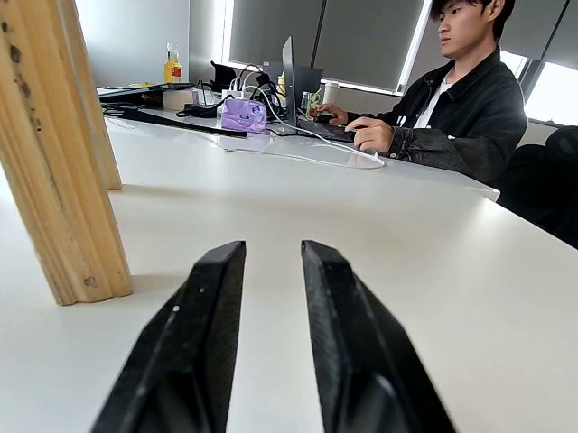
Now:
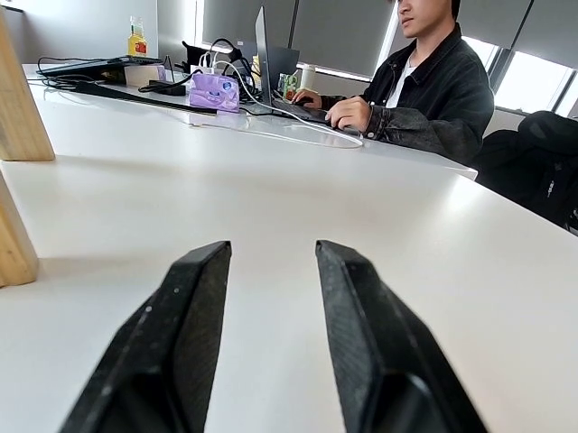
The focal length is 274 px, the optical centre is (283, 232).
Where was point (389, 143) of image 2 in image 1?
[411, 162]
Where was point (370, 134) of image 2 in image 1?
[393, 155]
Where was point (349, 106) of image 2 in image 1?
[370, 131]
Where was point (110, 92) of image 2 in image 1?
[152, 118]
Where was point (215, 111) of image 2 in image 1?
[245, 133]
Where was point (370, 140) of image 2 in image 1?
[393, 159]
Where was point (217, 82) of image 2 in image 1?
[246, 106]
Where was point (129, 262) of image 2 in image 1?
hidden
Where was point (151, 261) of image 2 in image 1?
hidden
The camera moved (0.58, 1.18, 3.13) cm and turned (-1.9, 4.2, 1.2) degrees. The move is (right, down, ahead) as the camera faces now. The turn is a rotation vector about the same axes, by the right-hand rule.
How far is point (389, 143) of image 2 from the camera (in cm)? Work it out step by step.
Same point in image 1: (411, 162)
Lens distortion: small
Without the rotation = (411, 162) rotated by (1.9, -4.2, -1.2) degrees = (387, 152)
Shift in y = 152 - 143 = 9 px, too small to triangulate
Depth ≈ 69.9 cm
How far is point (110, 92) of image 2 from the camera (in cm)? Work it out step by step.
Same point in image 1: (152, 118)
Lens distortion: small
Without the rotation = (152, 118) rotated by (1.9, -4.2, -1.2) degrees = (122, 106)
Shift in y = 106 - 92 = 14 px
Pixels from centre = 106 - 232 = -126 px
Depth = (focal length · move down - pixels from centre · move ahead) / shift = (274 · 1.18 - (-126) · 3.13) / 14 = (323.32 - (-394.38)) / 14 = 717.7 / 14 = 51.3 cm
